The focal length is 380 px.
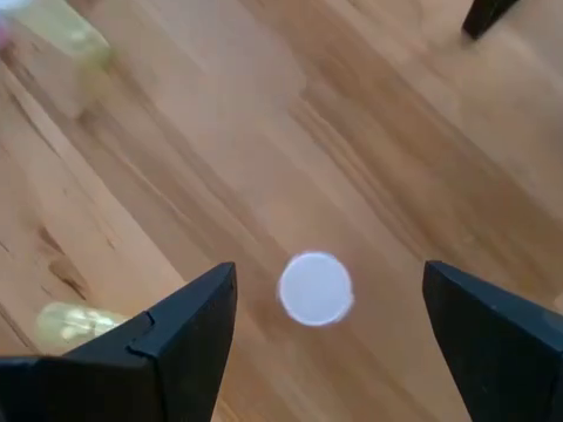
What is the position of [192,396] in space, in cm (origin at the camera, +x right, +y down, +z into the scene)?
(-1.7, 3.6, 7.4)

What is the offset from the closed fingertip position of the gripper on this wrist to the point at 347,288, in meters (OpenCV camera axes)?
(0.019, 0.022, 0.091)

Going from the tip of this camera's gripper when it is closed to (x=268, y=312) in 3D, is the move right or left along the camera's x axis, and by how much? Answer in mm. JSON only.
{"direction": "left", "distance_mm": 23}

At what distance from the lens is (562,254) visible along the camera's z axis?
0.606 feet

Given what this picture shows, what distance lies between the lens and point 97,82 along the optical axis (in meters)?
0.24

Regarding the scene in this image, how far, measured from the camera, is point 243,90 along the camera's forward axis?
0.728ft

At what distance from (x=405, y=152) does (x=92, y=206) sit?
7.17 inches

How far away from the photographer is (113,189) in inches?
8.94

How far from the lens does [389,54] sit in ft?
0.69

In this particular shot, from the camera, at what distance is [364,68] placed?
21.2cm

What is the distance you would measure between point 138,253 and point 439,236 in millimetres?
166

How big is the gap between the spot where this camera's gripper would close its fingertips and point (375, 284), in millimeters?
97

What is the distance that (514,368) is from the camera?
0.07m

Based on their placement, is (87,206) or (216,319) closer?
(216,319)

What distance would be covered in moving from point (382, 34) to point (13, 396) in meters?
0.23

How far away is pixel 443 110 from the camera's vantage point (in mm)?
203

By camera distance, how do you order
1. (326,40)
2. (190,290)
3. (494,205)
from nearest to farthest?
(190,290) < (494,205) < (326,40)

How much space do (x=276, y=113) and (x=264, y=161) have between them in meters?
0.03

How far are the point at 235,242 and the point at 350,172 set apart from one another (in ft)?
0.24

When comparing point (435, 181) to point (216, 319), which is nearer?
point (216, 319)

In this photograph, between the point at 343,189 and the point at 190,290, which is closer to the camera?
the point at 190,290

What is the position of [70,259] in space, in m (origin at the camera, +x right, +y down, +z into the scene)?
(-0.122, 0.028, 0.226)

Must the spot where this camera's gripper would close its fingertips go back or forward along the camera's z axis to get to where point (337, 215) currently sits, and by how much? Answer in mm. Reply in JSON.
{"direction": "forward", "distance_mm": 96}

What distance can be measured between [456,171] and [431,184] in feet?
0.05

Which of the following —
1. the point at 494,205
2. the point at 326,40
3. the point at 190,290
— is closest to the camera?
the point at 190,290

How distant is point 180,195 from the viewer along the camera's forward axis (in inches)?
8.67

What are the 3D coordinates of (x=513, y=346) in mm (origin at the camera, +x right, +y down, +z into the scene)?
(43, 25, 67)
